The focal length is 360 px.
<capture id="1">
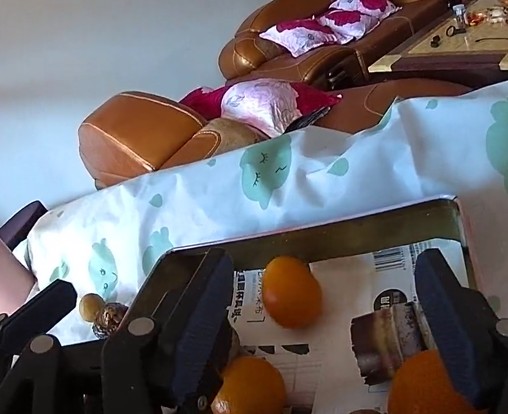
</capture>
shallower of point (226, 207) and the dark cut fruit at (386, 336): dark cut fruit at (386, 336)
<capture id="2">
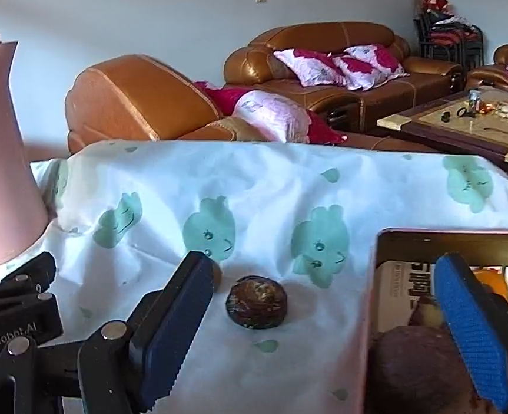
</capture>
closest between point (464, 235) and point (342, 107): point (464, 235)
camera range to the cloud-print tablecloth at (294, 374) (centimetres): 18.9
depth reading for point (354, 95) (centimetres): 216.7
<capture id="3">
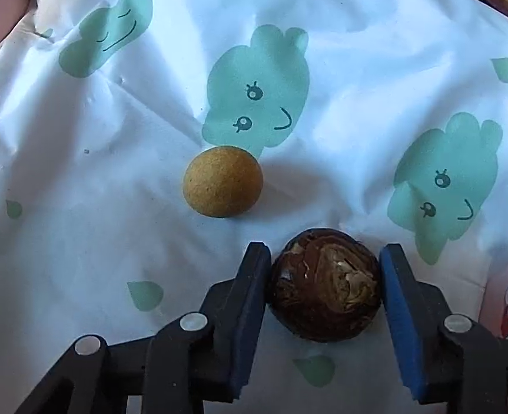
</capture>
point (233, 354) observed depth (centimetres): 7.5
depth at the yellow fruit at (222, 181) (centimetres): 12.7
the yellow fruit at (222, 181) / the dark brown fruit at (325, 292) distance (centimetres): 5.2
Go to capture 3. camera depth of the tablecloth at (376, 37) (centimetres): 13.3
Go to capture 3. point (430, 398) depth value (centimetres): 6.2
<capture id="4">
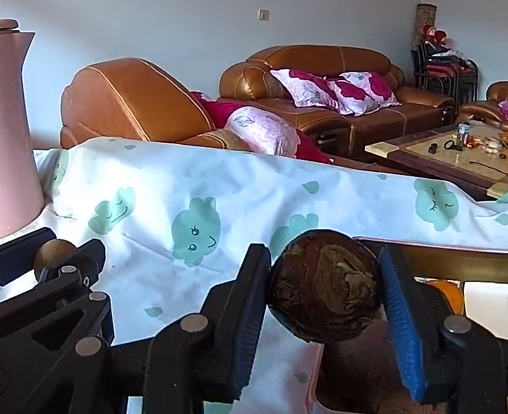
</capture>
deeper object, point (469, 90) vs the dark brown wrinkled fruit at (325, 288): point (469, 90)
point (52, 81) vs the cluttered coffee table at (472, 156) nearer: cluttered coffee table at (472, 156)
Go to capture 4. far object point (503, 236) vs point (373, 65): point (373, 65)
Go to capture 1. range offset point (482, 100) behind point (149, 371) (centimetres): 10.6
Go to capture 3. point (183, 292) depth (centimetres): 12.6
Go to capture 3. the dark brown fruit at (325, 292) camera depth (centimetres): 10.7
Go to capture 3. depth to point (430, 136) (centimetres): 13.3
